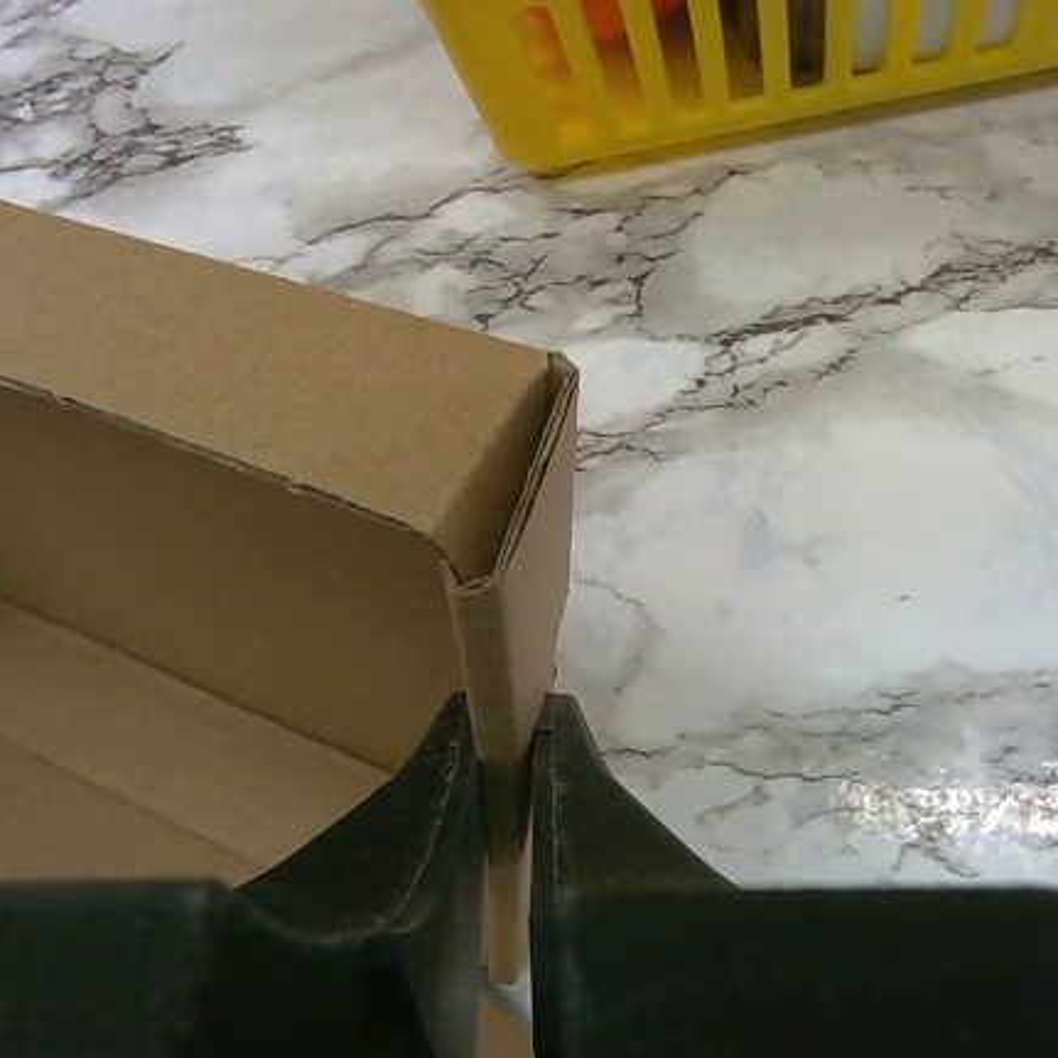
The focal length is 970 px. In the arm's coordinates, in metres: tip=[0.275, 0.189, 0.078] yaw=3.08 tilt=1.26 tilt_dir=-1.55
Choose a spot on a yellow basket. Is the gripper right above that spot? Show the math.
Yellow basket: pixel (565, 96)
Spot straight below the gripper: (596, 793)
Error right in the image ≈ 0.004 m
Error up in the image ≈ 0.162 m
Image right, in the arm's axes = (cos(yaw), sin(yaw)) = (cos(3.08), sin(3.08)) = (-0.998, 0.062)
Image up, in the arm's axes = (-sin(yaw), cos(yaw)) = (-0.062, -0.998)
Move = error right × image right + error up × image up = 0.004 × (-0.998, 0.062) + 0.162 × (-0.062, -0.998) = (-0.014, -0.161) m
New position = tip + move = (0.275, 0.189) + (-0.014, -0.161) = (0.261, 0.028) m
Distance to move = √((-0.014)² + (-0.161)²) = 0.162 m
Lined up (within 0.02 m)? 0.162 ≥ 0.02, so no
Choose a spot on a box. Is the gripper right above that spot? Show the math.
Box: pixel (38, 673)
Spot straight below the gripper: (596, 793)
Error right in the image ≈ -0.119 m
Error up in the image ≈ 0.026 m
Image right, in the arm's axes = (cos(yaw), sin(yaw)) = (cos(3.08), sin(3.08)) = (-0.998, 0.062)
Image up, in the arm's axes = (-sin(yaw), cos(yaw)) = (-0.062, -0.998)
Move = error right × image right + error up × image up = -0.119 × (-0.998, 0.062) + 0.026 × (-0.062, -0.998) = (0.117, -0.033) m
New position = tip + move = (0.275, 0.189) + (0.117, -0.033) = (0.392, 0.156) m
Distance to move = √(0.117² + (-0.033)²) = 0.122 m
Lined up (within 0.02 m)? 0.122 ≥ 0.02, so no
